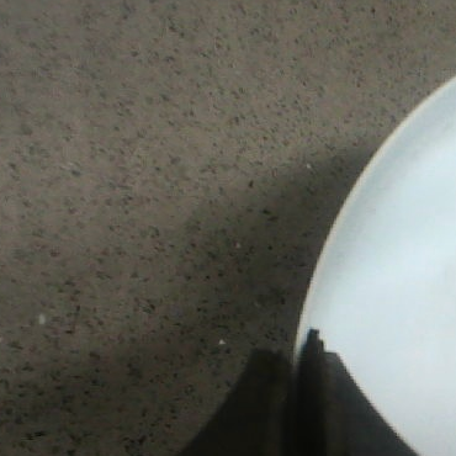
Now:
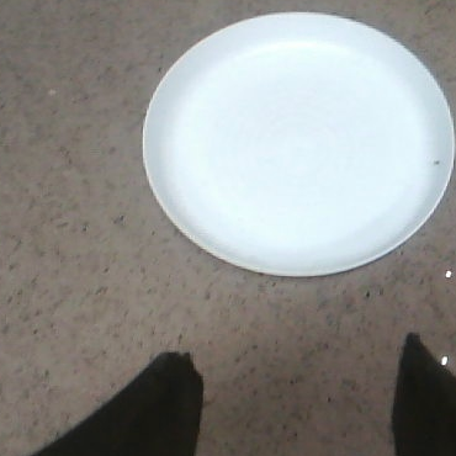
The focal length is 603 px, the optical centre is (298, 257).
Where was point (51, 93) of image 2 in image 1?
[72, 175]
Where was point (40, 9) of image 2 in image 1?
[83, 20]
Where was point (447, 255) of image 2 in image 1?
out of view
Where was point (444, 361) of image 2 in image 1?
out of view
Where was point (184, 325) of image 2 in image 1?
out of view
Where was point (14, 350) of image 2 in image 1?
out of view
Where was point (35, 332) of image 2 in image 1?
out of view
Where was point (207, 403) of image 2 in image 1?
out of view
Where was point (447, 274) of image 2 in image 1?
out of view
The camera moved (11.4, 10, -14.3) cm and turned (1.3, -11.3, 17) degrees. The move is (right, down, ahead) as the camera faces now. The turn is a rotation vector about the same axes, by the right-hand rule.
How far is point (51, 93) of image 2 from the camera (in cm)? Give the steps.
Match in image 1: (72, 175)
Lens distortion: small
Corrected for the turn = (72, 175) rotated by (-1.3, 11.3, -17) degrees = (187, 242)
Disparity in y = 242 - 93 = 149 px
Pixels from centre = 242 - 257 = -15 px
Depth = (focal length * move down - pixels from centre * move ahead) / disparity = (603 * 10 - (-15) * (-14.3)) / 149 = (6030 - 214.5) / 149 = 5815.5 / 149 = 39.0 cm
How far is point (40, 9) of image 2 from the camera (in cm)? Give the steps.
Match in image 1: (83, 20)
Lens distortion: small
Corrected for the turn = (83, 20) rotated by (-1.3, 11.3, -17) degrees = (156, 100)
Disparity in x = 156 - 40 = 116 px
Pixels from centre = 156 - 298 = -142 px
Depth = (focal length * move right - pixels from centre * move ahead) / disparity = (603 * 11.4 - (-142) * (-14.3)) / 116 = (6874.2 - 2030.6) / 116 = 4843.6 / 116 = 41.8 cm
